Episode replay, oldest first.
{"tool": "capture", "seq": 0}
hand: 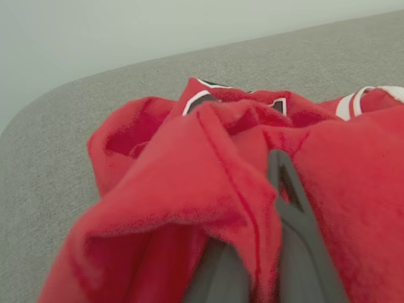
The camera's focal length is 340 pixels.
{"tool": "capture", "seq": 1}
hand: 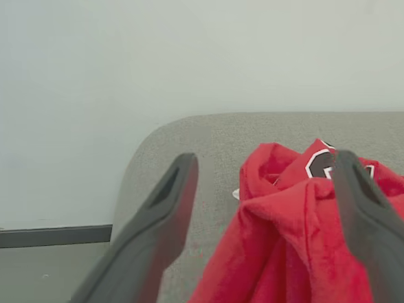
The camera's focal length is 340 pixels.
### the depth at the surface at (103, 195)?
641 mm.

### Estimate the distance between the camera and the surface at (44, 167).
Depth: 590 mm.

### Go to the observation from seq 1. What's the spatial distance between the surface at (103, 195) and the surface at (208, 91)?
It's about 293 mm.

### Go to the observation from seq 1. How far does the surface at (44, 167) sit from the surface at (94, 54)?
Somewhere around 238 mm.

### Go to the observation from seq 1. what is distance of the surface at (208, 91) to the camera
Roughly 488 mm from the viewpoint.

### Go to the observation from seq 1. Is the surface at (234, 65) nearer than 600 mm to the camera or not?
yes

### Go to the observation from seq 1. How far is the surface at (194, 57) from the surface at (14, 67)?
The distance is about 234 mm.

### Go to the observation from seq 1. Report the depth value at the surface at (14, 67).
Its depth is about 467 mm.

